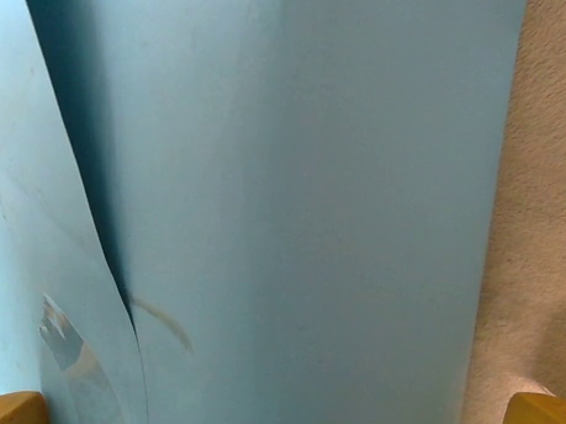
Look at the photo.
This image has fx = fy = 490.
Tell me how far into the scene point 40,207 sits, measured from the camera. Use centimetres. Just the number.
7.8

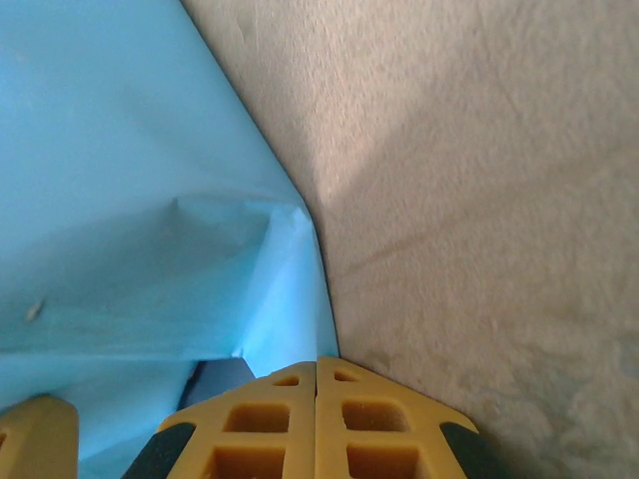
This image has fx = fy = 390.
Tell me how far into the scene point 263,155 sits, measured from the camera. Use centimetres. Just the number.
8.2

